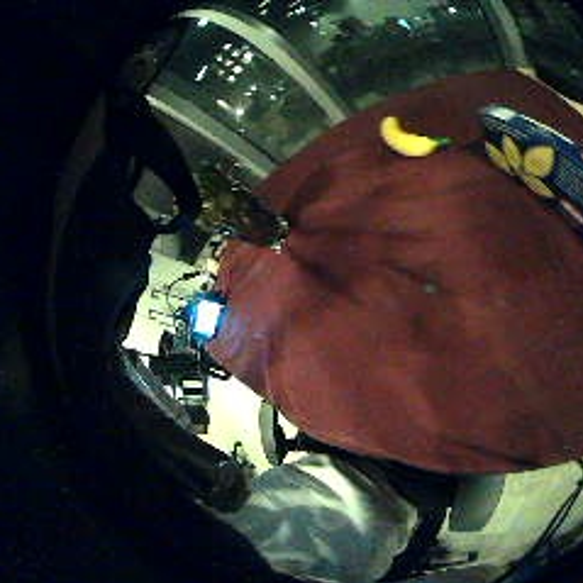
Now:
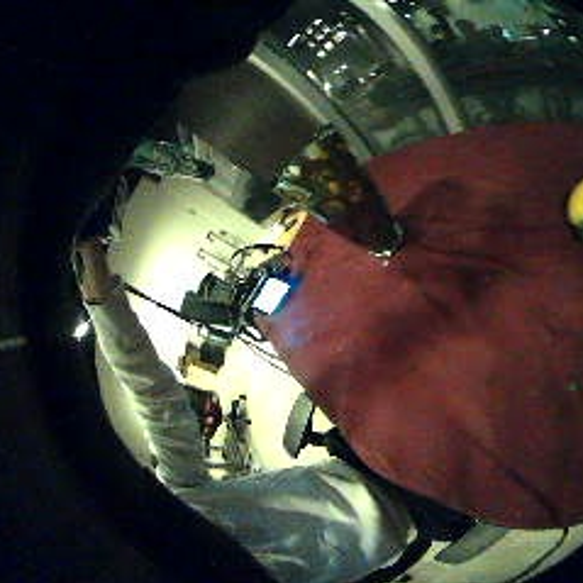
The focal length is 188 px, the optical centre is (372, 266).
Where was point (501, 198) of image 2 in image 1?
[355, 164]
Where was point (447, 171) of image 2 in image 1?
[320, 161]
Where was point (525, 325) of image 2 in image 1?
[376, 245]
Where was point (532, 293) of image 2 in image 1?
[379, 220]
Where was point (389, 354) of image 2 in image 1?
[288, 314]
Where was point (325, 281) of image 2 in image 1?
[244, 286]
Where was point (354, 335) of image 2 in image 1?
[266, 313]
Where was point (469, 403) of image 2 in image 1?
[346, 323]
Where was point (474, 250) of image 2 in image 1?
[334, 210]
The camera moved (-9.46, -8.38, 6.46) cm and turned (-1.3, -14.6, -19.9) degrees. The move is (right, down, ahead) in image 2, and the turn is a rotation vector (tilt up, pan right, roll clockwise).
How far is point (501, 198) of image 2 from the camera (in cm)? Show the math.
Same point in image 1: (355, 164)
Lens distortion: too large to triangulate
Depth ≈ 27.7 cm
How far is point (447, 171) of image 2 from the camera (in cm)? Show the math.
Same point in image 1: (320, 161)
Lens distortion: too large to triangulate
Depth ≈ 40.3 cm
